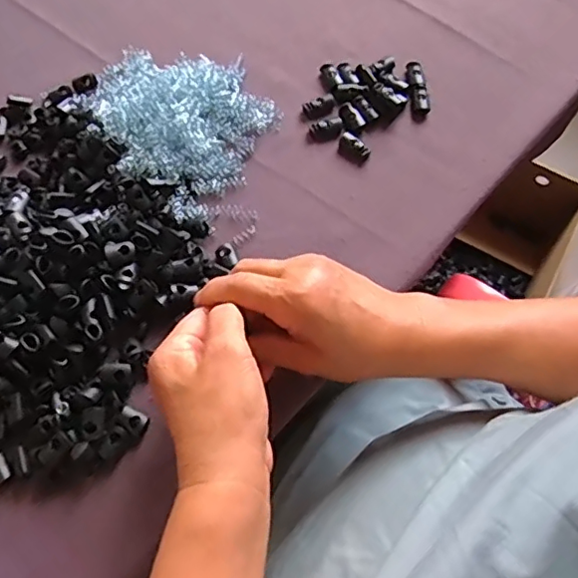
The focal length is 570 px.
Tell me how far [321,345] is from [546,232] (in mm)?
775

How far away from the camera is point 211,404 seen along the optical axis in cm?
30.3

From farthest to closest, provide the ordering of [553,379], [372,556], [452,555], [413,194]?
[413,194] > [553,379] > [372,556] > [452,555]

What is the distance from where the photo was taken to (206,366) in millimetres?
311

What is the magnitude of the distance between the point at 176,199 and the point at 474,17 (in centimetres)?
34.8

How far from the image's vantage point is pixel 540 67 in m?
0.51

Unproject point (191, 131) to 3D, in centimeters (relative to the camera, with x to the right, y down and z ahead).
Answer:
(-7.9, -13.0, 45.8)

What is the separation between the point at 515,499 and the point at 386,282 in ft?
0.69

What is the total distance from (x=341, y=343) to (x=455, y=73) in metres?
0.31

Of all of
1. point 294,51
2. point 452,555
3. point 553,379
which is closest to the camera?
point 452,555

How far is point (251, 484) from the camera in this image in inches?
11.61

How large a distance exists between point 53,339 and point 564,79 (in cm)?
48.6

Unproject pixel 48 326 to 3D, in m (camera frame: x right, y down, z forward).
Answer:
(-0.160, 0.023, 0.392)

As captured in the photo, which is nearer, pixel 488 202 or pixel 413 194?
pixel 413 194

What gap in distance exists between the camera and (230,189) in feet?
1.50

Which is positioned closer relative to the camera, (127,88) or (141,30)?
(127,88)

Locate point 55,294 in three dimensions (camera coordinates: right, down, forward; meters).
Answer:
(-0.156, 0.002, 0.393)

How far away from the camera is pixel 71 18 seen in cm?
54.4

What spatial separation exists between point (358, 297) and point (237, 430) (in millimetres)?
111

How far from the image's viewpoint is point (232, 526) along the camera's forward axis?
28.4 centimetres

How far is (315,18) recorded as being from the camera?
54.1cm

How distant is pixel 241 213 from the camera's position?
0.45 m
